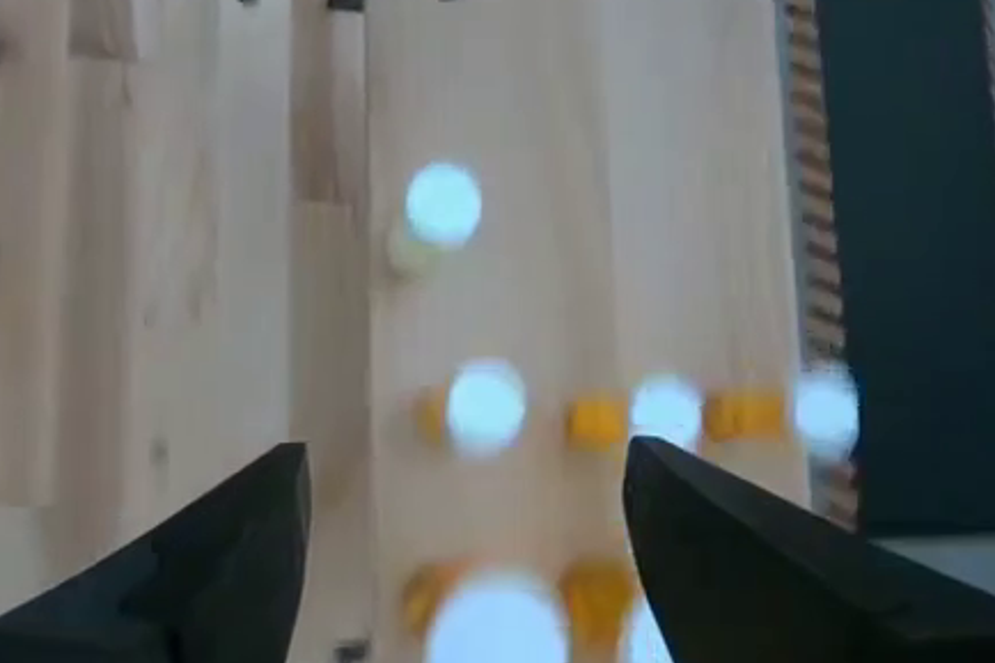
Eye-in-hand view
lateral correction for the white cap at x=498, y=629: right
wrist frame vert delta from the gripper axis to the white cap at x=498, y=629: down 4.3 in
TCP to the white cap at x=498, y=629 along tool axis: 3.5 in
